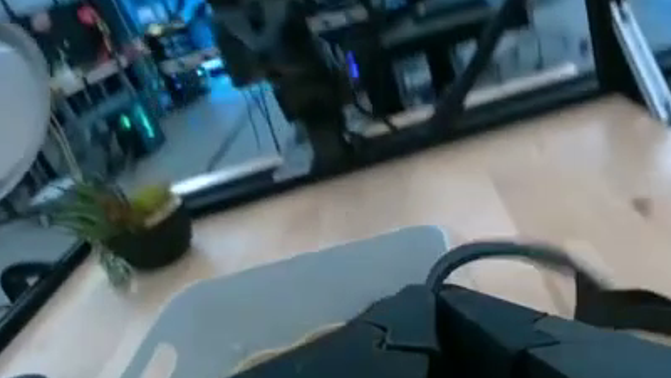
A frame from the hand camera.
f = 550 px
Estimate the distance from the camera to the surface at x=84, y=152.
184.1 inches

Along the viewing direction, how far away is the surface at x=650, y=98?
21.9 inches

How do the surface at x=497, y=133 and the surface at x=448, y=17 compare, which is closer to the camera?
the surface at x=497, y=133

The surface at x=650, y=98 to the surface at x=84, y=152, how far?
188.0 inches

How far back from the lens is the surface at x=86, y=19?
181.5 inches

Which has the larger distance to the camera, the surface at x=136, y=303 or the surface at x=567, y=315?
the surface at x=136, y=303

